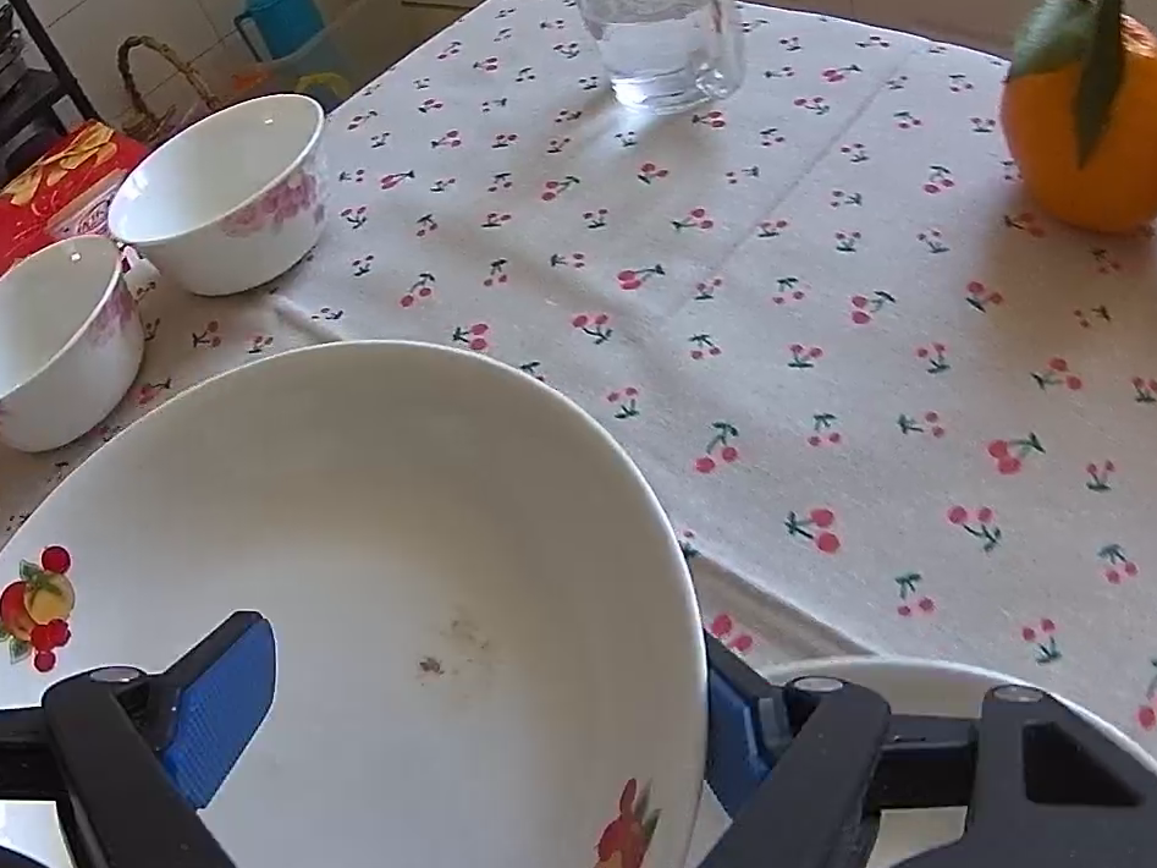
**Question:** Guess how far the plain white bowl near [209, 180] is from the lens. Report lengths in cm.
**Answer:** 42.7

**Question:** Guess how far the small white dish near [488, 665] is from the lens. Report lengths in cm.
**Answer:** 15.4

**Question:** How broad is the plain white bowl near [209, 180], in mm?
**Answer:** 87

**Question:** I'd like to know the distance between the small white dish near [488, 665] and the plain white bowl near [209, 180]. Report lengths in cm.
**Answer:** 34.4

